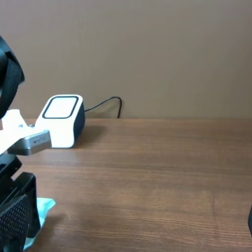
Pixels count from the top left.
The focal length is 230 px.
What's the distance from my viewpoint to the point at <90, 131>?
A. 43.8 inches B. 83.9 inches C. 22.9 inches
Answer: C
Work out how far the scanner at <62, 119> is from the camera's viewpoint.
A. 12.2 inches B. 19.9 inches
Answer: B
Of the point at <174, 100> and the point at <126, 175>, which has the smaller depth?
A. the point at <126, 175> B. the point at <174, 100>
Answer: A
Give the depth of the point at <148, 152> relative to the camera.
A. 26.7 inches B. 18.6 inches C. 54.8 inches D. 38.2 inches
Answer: B
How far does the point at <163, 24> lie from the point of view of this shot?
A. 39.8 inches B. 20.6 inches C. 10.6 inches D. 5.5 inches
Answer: B
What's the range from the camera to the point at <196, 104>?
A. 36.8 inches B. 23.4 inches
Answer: B
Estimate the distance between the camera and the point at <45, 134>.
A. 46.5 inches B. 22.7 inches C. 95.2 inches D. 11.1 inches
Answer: D
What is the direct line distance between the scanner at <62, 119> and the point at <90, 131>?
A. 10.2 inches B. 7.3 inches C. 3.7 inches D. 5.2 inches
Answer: C
